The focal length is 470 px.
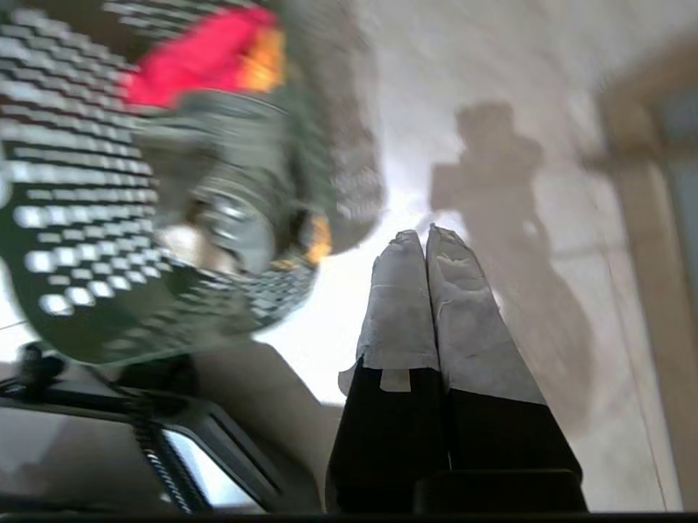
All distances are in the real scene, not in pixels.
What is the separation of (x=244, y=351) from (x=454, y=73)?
505 millimetres

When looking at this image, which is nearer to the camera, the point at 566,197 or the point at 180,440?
the point at 180,440

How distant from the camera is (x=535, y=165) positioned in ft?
2.104

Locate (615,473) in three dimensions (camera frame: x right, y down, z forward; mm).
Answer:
(403, 322, 668)

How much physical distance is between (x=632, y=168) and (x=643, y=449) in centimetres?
42.0

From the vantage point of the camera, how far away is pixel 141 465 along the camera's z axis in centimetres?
47.0

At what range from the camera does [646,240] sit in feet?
1.971

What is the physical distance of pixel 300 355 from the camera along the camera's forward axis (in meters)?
0.703

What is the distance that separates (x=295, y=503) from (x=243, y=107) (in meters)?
0.454

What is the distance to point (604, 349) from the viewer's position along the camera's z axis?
2.155 feet

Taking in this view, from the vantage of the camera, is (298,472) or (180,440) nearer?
(180,440)

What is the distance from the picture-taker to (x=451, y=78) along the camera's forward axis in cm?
64.1

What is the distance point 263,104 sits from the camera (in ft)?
1.745

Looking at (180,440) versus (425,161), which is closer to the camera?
(180,440)

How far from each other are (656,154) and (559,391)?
35.7 cm

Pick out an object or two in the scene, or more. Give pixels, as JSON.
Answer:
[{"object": "basket", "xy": [64, 217]}]

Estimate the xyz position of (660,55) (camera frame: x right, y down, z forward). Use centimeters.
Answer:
(42.7, -28.3, 60.1)

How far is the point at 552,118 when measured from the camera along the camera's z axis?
63.2 cm
